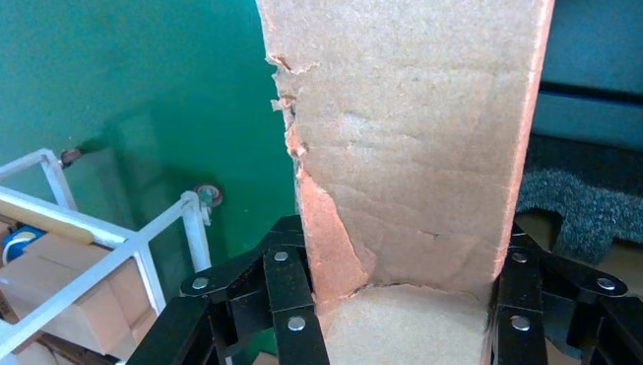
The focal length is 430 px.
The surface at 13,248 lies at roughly 1.26 meters from the camera.
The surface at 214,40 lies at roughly 1.13 meters from the camera.
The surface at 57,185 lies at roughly 1.62 meters from the camera.
